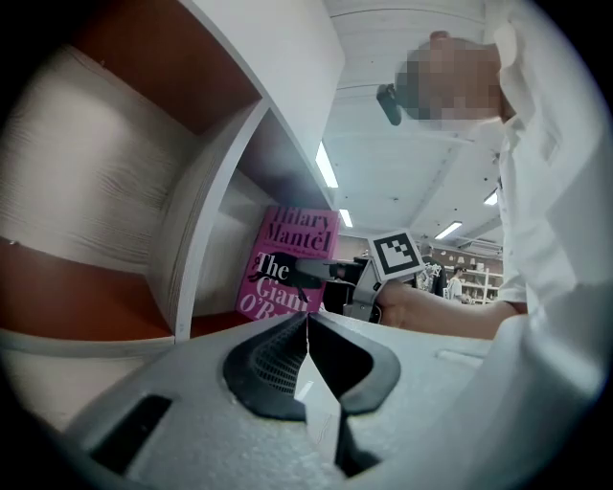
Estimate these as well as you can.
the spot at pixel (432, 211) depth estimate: 2.73 m
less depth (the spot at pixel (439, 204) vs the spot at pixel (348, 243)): the spot at pixel (439, 204)
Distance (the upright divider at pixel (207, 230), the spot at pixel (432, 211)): 4.07 m
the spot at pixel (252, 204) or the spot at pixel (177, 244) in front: the spot at pixel (177, 244)
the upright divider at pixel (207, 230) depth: 0.08 m
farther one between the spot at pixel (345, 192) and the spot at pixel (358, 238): the spot at pixel (358, 238)
